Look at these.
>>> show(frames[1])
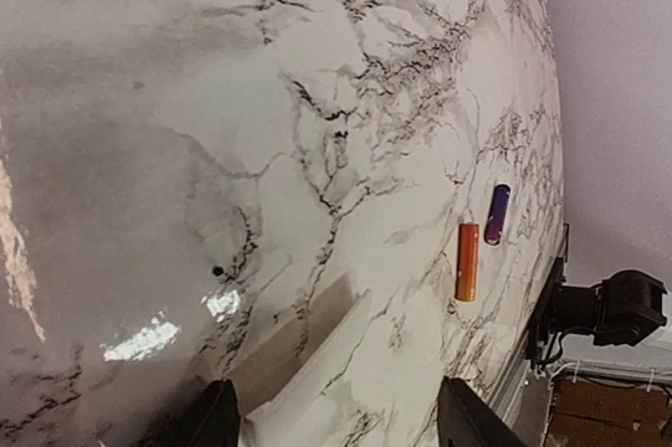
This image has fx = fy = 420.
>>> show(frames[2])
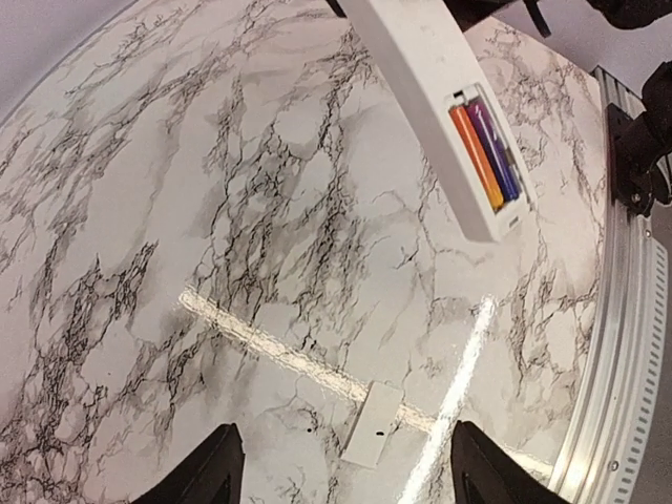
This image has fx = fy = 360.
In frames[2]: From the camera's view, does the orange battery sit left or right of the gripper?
right
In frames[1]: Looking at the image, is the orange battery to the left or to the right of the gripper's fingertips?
right
